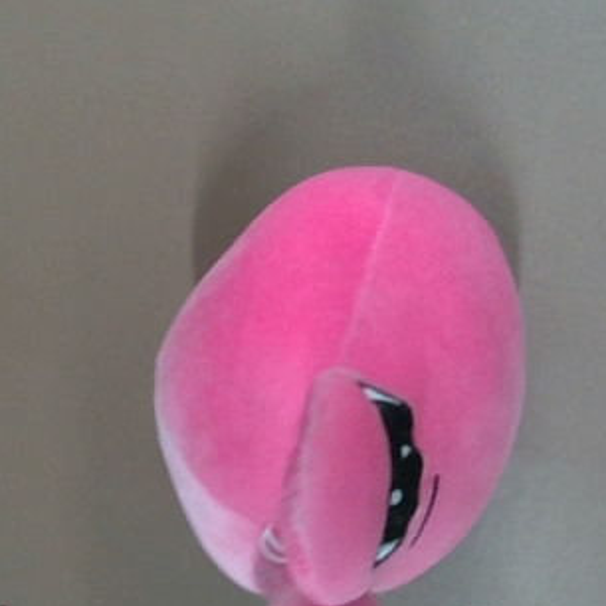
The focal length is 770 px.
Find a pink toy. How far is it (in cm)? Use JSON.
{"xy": [341, 391], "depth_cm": 20.1}
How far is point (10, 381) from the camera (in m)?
0.43
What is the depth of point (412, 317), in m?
0.23
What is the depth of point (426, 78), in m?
0.32
